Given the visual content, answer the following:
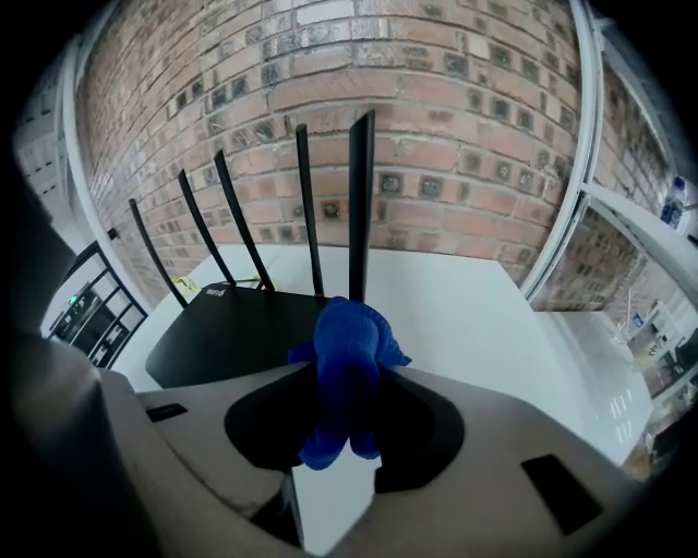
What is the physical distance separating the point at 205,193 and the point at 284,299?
45.6 centimetres

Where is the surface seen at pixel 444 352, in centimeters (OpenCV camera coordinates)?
(12.9, 9.9, 19.1)

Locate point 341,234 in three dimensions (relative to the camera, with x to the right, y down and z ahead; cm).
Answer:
(-1.5, -10.6, 39.2)

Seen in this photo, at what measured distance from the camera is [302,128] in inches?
4.40

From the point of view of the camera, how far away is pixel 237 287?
23.5 cm

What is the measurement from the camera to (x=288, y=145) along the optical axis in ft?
0.906

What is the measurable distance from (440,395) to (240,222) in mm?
246

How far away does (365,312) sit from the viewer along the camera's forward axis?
114 millimetres

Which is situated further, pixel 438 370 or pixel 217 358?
pixel 438 370

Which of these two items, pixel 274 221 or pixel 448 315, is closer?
pixel 448 315

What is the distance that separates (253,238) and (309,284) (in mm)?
276

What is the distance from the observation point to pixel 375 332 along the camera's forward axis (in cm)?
10.5

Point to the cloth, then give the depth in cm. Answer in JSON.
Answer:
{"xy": [351, 327], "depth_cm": 10.1}

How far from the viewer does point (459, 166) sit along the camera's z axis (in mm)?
249

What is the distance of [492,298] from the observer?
257mm

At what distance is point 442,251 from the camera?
0.371 meters

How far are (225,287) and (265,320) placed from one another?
119 millimetres

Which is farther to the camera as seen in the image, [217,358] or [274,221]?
[274,221]
